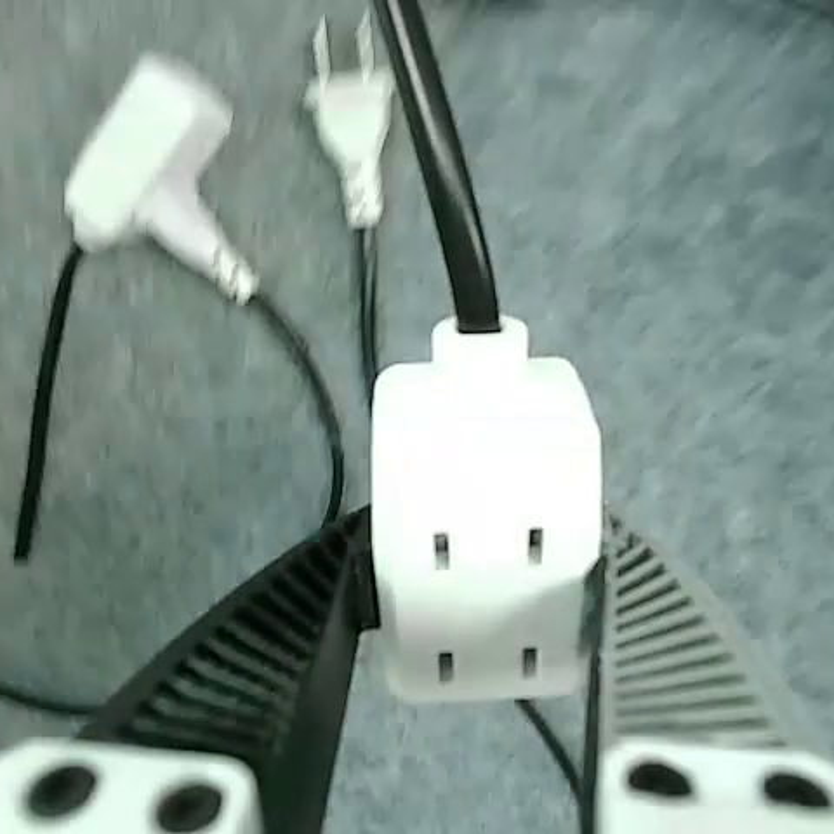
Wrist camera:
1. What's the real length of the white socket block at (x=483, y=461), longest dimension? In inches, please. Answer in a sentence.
The physical length of the white socket block at (x=483, y=461) comes to roughly 2.2 in.
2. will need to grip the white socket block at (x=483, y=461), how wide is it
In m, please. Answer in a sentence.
The physical width of the white socket block at (x=483, y=461) comes out to 0.032 m.
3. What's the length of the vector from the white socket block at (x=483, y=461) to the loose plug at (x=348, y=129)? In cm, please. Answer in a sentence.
Measured in 3D, the distance from the white socket block at (x=483, y=461) to the loose plug at (x=348, y=129) is 14.7 cm.
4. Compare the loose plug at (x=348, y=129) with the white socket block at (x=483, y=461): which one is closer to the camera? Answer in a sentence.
Of the loose plug at (x=348, y=129) and the white socket block at (x=483, y=461), the lower depth value goes to the white socket block.
